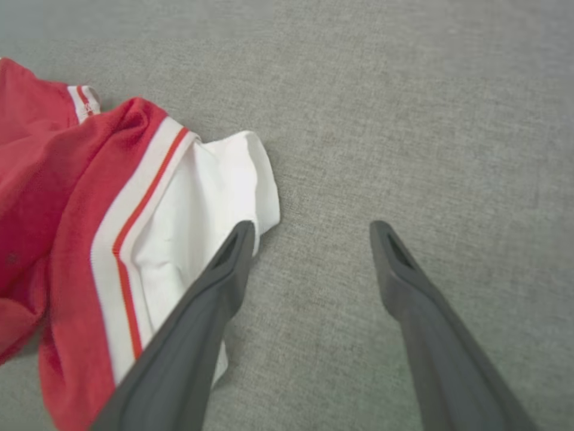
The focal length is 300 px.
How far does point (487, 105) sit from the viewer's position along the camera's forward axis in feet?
0.48

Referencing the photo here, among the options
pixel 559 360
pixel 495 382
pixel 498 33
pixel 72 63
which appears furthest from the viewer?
pixel 72 63

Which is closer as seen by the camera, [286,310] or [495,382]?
[495,382]

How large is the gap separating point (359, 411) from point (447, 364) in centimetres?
7.9

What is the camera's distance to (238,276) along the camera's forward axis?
3.36 inches

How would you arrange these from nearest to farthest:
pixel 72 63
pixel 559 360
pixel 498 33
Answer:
1. pixel 559 360
2. pixel 498 33
3. pixel 72 63

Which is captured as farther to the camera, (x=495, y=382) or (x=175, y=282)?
(x=175, y=282)

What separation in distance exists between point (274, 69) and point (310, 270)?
5.16 inches

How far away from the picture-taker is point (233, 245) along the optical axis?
95mm

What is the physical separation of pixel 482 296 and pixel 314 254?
0.08 meters

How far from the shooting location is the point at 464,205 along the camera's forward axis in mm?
132

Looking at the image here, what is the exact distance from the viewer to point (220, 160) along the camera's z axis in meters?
0.15

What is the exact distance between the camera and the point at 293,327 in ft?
0.44

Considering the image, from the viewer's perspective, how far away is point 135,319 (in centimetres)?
12.4

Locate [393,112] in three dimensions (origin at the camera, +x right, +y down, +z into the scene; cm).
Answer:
(5.9, -5.7, 15.7)

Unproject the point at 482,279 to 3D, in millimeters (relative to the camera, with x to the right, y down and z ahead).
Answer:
(86, 28, 121)

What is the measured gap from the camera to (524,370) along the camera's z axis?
109 millimetres

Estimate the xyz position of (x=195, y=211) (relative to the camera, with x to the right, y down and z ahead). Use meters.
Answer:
(-0.044, -0.002, 0.144)

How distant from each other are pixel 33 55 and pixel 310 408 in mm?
355

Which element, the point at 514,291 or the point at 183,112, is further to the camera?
the point at 183,112

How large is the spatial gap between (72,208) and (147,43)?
0.16 meters

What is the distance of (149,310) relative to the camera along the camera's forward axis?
125mm

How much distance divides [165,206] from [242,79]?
0.10 m
